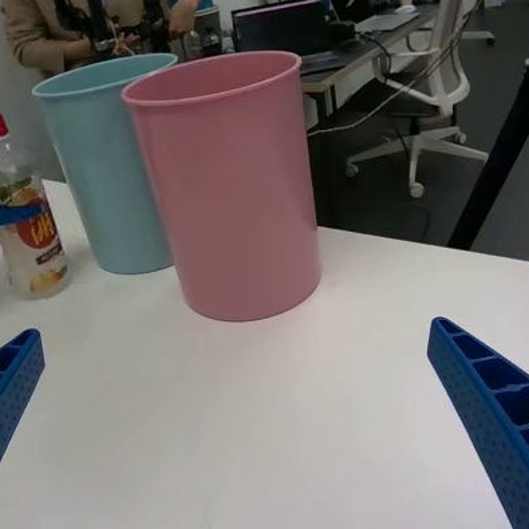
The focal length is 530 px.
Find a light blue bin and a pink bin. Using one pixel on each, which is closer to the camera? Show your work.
Light blue bin: at (111, 160), depth ~ 54.7 cm
Pink bin: at (233, 188), depth ~ 43.9 cm
Compare the depths: 43.9 < 54.7
Answer: pink bin
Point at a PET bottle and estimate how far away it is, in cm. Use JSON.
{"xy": [22, 220], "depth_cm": 55.9}
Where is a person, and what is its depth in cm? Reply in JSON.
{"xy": [30, 8], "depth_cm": 152.5}
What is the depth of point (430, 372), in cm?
39.9
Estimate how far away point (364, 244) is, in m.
0.58
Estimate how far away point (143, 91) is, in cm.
51.4
